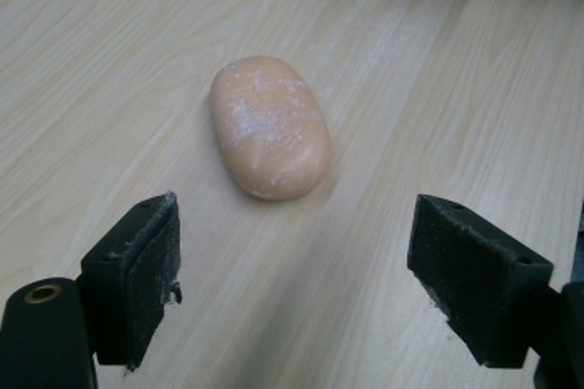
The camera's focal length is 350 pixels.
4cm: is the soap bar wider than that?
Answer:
yes
